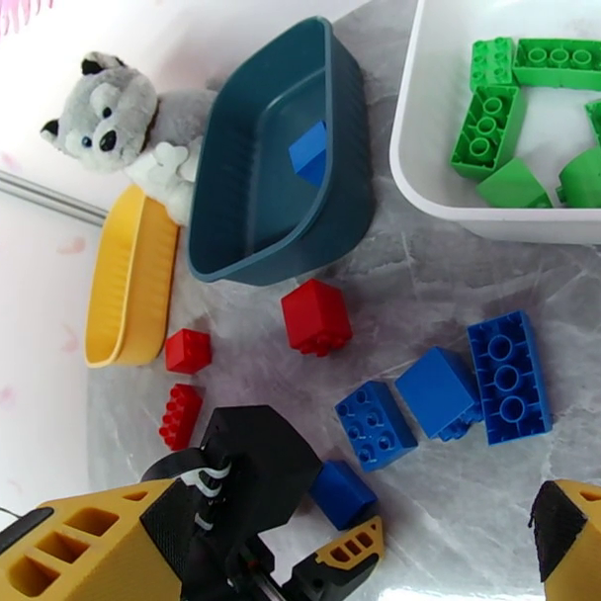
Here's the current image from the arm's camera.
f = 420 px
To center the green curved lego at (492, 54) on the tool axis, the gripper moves 9 cm to the right and 13 cm up.
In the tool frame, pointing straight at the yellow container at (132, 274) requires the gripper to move down.
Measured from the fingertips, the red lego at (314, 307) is 19 cm away.
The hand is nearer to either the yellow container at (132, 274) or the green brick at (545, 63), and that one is the green brick.
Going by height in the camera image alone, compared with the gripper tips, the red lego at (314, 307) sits higher.
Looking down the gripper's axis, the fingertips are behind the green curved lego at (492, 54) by 23 cm.
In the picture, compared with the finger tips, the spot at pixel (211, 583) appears lower.
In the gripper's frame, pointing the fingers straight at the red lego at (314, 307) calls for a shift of 3 cm to the left and 4 cm down.
